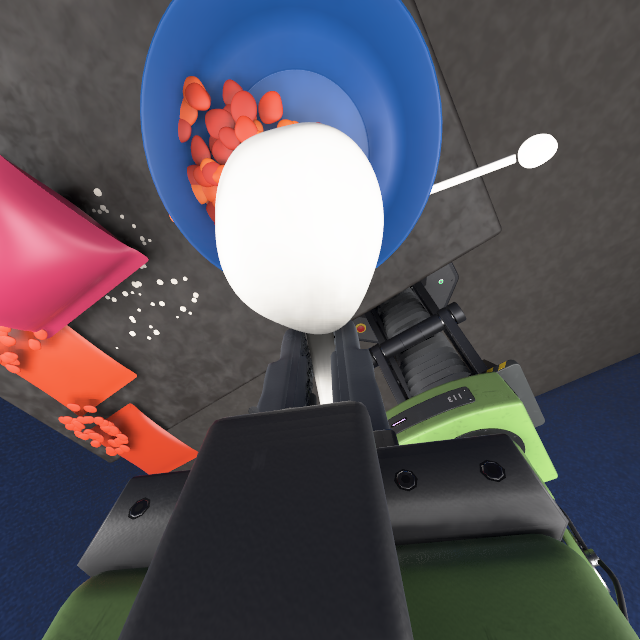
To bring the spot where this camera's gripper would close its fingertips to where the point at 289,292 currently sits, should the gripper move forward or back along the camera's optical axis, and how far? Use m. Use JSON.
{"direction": "back", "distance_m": 0.032}

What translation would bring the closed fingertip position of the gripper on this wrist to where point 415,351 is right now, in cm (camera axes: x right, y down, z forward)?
(25.2, 7.0, 60.5)

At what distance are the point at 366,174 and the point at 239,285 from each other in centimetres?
7.0

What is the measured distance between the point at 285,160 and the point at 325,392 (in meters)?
0.116

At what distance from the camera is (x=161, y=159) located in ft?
1.471

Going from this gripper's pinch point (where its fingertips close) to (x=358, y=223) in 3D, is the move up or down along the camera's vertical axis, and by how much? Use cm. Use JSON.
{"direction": "up", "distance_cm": 5.3}

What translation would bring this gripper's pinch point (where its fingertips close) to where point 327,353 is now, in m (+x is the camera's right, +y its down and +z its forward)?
(0.002, 0.004, -0.002)

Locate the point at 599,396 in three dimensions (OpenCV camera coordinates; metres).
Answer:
(1.558, 0.427, 1.604)

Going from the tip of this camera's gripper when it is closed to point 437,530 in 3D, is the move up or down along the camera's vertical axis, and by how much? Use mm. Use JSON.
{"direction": "down", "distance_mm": 24}

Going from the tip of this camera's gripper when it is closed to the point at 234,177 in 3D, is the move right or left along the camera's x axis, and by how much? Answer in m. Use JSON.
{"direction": "left", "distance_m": 0.036}

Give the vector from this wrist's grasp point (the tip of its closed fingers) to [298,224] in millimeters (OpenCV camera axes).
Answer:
(-10, -52, -43)

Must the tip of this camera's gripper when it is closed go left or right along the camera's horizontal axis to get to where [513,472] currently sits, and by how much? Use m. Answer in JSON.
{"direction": "right", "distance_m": 0.038}

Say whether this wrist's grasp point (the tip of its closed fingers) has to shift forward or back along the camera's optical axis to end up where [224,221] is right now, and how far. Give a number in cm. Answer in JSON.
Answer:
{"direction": "back", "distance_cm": 3.8}

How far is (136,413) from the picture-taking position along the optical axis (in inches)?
33.24

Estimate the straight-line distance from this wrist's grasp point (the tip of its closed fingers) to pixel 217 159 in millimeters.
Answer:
476

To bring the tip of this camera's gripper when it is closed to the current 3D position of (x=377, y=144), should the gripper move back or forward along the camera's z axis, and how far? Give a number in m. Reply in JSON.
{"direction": "forward", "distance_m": 0.360}

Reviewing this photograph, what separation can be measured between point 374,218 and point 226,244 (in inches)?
2.48

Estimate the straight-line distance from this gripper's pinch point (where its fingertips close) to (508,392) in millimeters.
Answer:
442

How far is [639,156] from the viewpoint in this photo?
46.12 inches

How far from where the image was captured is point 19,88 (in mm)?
493
